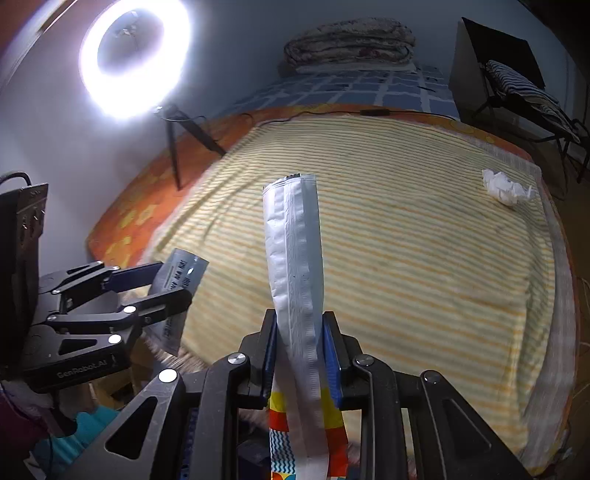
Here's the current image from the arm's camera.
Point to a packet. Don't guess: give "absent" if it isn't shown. (183, 270)
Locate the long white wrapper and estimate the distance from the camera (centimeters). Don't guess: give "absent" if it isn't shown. (295, 240), 13 cm
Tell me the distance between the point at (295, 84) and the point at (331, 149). 85 cm
